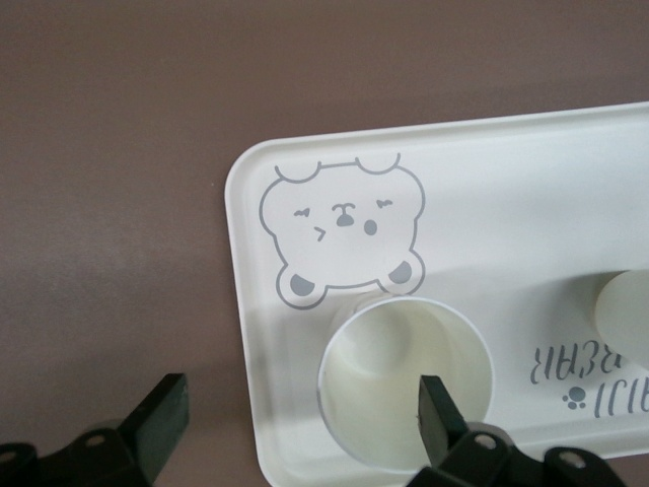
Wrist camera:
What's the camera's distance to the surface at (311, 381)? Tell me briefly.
It's about 24.7 centimeters away.
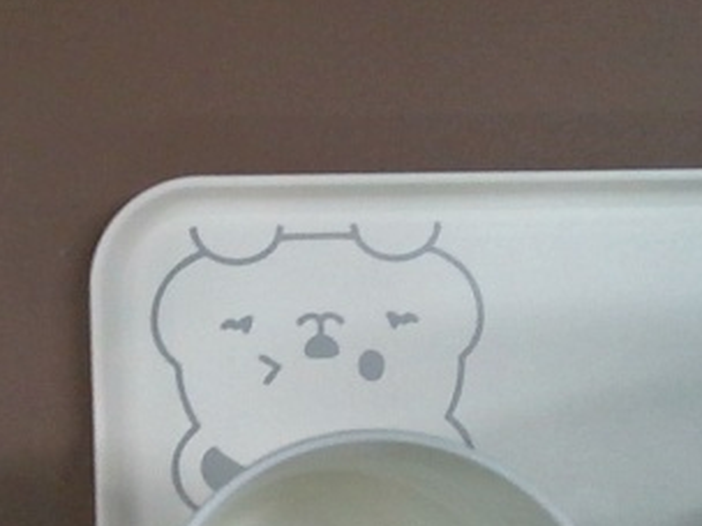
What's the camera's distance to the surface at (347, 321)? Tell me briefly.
It's about 28.0 centimeters away.
